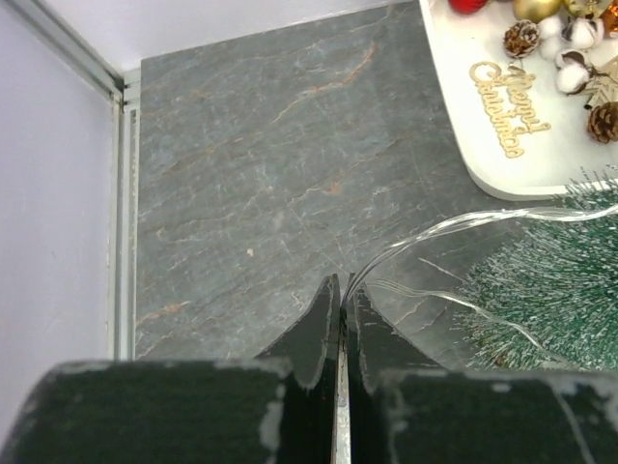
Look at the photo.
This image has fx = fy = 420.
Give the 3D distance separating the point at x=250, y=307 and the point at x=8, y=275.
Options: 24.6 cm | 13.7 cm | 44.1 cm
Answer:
24.6 cm
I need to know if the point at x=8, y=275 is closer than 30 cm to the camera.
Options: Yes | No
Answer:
No
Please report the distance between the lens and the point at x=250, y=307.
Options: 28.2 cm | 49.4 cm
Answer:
49.4 cm
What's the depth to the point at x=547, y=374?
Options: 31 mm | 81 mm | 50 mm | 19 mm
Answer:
31 mm
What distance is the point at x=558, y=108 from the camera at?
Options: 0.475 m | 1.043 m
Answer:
0.475 m
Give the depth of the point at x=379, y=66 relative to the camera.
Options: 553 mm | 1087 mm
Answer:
553 mm
